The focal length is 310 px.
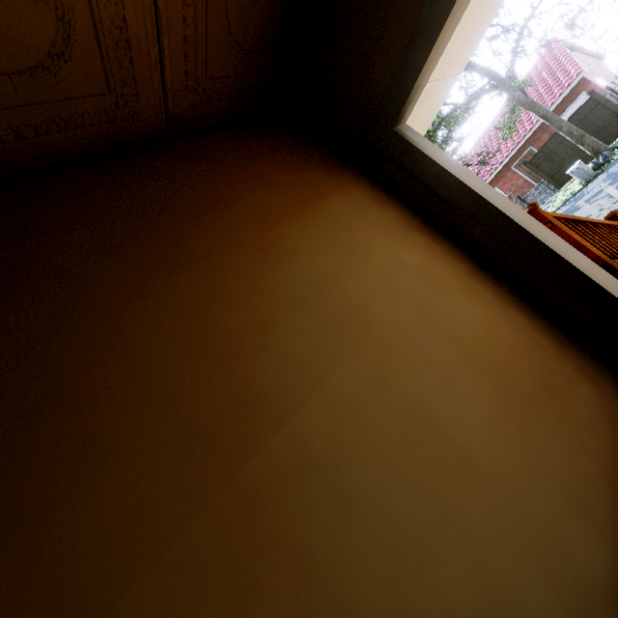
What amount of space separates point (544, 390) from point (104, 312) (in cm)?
174

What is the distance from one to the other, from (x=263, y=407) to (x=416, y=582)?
632 millimetres

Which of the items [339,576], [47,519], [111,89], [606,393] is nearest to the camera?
[47,519]

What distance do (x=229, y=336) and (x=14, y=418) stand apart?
580 mm

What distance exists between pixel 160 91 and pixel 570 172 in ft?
60.7

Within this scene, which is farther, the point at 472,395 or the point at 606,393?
the point at 606,393

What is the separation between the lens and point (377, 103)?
166 cm

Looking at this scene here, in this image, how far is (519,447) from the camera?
1157 millimetres

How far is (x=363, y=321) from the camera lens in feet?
4.13

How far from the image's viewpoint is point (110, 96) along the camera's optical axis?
121 cm

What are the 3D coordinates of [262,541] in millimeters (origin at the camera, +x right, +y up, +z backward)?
(-121, -600, -798)

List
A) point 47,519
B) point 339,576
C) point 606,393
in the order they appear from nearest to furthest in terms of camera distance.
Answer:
1. point 47,519
2. point 339,576
3. point 606,393

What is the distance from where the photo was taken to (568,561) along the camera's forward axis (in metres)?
0.99

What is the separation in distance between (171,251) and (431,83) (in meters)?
3.61

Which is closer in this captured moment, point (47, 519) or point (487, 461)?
point (47, 519)

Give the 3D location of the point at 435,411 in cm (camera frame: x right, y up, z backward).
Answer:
(46, -38, -114)

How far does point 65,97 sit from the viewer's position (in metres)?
1.10

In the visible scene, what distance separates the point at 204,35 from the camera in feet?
4.27

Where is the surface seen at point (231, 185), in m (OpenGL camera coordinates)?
(-0.37, 0.58, -1.46)

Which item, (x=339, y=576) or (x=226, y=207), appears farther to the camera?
(x=226, y=207)

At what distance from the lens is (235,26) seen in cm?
137

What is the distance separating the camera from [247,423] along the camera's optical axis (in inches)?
36.8

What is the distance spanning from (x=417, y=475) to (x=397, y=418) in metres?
0.18
